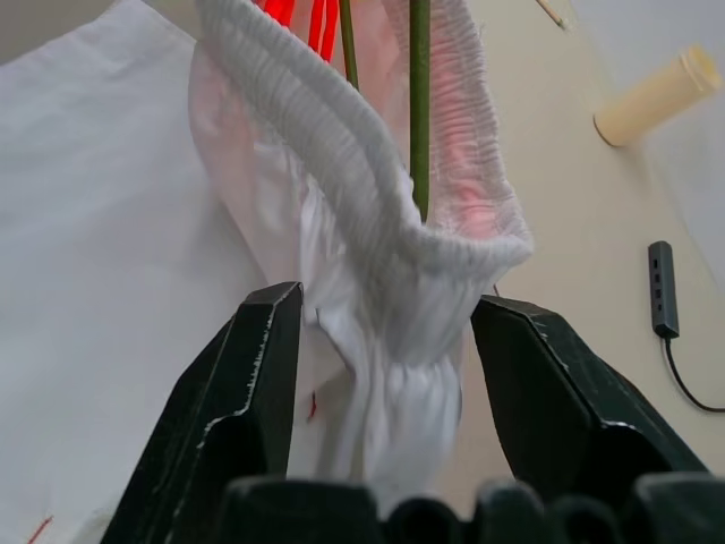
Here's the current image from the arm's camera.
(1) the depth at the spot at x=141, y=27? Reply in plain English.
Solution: The camera is separated from the spot at x=141, y=27 by 25.9cm.
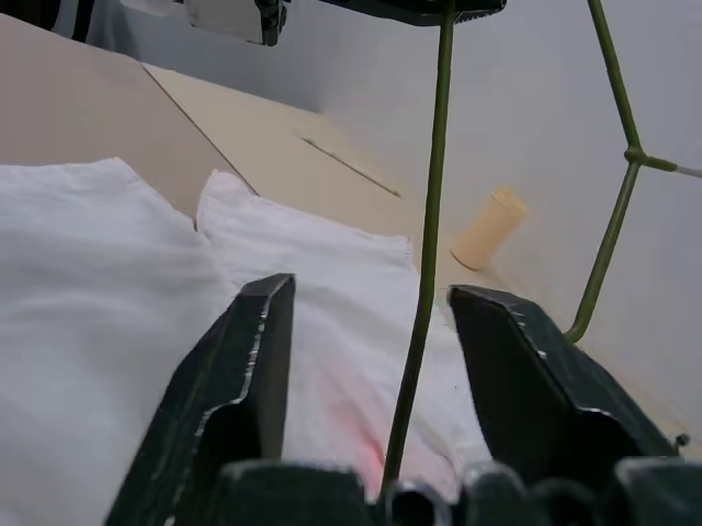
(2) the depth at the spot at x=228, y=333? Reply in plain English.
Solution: The camera is separated from the spot at x=228, y=333 by 6.8cm.
